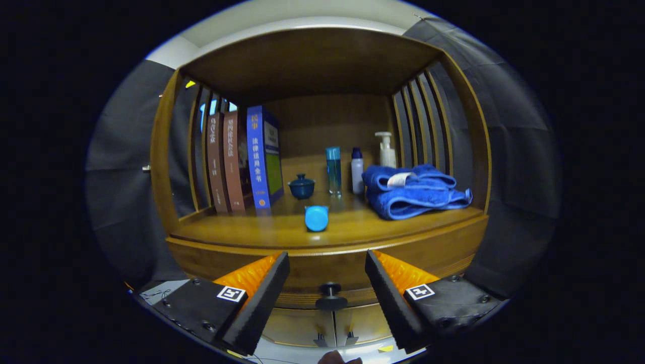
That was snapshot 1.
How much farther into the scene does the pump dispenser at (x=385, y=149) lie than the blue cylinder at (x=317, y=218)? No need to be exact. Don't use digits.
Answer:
Twenty-one centimetres.
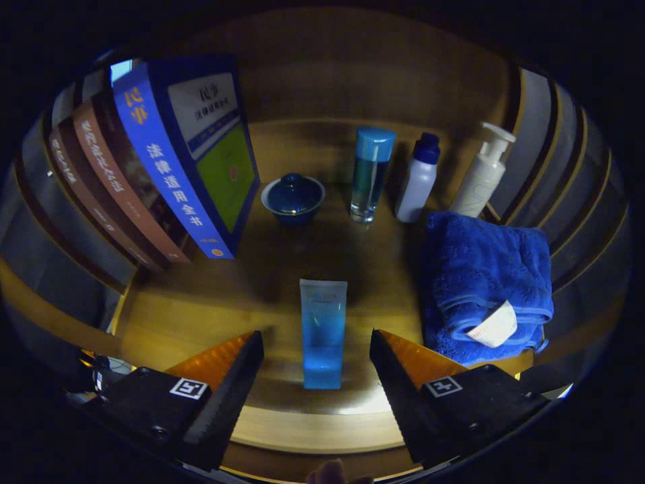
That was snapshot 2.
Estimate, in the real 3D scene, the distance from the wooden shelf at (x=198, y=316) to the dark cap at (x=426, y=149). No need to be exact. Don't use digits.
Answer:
Thirty-three centimetres.
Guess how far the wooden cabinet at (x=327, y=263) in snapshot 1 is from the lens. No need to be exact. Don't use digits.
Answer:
Sixteen centimetres.
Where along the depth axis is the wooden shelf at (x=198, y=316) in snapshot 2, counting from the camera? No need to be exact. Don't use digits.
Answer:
Twenty centimetres.
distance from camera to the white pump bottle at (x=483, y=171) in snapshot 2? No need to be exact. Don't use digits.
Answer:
Twenty centimetres.
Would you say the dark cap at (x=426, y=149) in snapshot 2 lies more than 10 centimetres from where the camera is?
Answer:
Yes.
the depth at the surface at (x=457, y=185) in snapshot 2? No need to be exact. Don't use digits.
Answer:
Thirty-three centimetres.
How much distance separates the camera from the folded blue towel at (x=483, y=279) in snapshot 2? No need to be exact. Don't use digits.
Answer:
Fifteen centimetres.
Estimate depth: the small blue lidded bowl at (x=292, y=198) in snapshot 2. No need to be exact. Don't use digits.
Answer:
Twenty-four centimetres.
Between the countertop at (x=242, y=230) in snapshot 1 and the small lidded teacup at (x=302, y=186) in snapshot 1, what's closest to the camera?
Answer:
The countertop.
